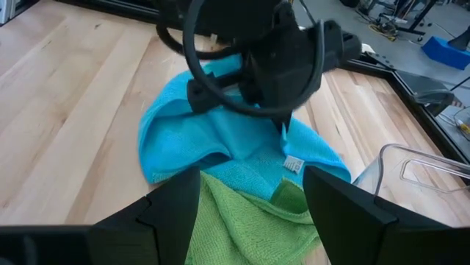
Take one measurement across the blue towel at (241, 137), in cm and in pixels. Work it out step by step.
Physical size ≈ 24.1 cm
Opposite edges: (140, 123), (333, 151)
Size in the image = √((333 - 140)² + (151 - 123)²) = 195 px
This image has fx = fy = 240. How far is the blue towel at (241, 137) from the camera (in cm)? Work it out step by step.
Depth = focal length · physical size / size in the image = 240 · 24.1 / 195 = 29.7 cm
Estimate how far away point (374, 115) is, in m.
0.434
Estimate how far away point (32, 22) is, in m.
0.363
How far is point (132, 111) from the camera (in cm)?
29.5
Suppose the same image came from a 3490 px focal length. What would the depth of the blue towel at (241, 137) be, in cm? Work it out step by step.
Depth = focal length · physical size / size in the image = 3490 · 24.1 / 195 = 431.3 cm
